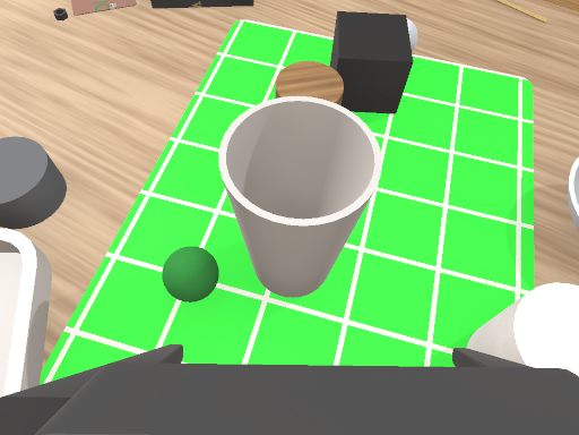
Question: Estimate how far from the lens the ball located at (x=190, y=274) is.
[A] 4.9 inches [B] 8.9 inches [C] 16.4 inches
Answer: [B]

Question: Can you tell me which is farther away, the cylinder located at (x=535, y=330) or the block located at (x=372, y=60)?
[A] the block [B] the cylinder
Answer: [A]

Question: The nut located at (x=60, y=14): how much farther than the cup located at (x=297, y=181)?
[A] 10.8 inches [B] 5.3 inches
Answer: [B]

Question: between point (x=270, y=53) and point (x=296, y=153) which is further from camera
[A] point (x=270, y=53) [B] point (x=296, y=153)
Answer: [A]

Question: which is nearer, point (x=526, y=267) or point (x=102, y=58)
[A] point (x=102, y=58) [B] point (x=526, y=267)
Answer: [B]

